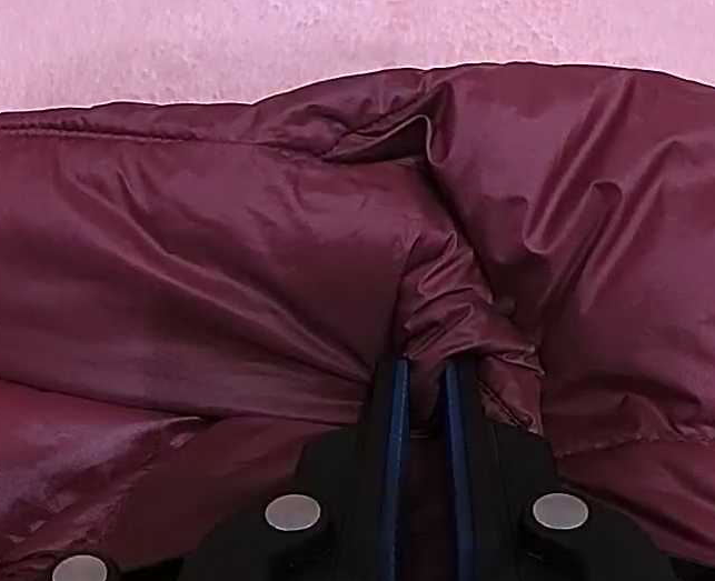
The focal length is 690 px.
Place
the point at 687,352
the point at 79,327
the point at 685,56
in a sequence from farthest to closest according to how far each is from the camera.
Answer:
the point at 685,56 > the point at 79,327 > the point at 687,352

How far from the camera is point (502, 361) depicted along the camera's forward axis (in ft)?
0.353

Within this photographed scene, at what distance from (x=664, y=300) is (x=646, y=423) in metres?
0.020

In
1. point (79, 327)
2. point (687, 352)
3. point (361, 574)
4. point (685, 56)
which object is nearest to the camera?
point (361, 574)

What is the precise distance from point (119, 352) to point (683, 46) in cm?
14.9

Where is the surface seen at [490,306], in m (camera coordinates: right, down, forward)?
(0.022, 0.003, 0.113)

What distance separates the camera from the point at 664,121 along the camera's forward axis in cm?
10.9

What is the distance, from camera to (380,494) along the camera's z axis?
0.084m

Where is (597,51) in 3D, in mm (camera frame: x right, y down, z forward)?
(57, -57, 151)

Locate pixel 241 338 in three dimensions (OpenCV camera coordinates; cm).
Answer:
(-2.0, 0.8, 11.6)

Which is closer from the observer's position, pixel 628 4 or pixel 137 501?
pixel 137 501

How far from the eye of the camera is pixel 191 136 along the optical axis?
0.121 metres

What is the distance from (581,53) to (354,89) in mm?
65

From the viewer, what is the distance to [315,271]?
113 millimetres

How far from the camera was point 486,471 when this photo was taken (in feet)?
0.285

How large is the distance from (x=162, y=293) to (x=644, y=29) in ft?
0.432

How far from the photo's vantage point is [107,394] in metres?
0.117

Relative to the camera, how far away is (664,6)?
161 millimetres

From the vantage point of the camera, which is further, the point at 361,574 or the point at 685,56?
the point at 685,56

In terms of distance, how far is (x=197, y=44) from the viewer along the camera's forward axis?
0.508 ft

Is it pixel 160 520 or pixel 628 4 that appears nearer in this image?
pixel 160 520

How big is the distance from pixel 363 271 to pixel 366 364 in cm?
1.6

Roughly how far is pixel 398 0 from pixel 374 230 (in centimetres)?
7.7
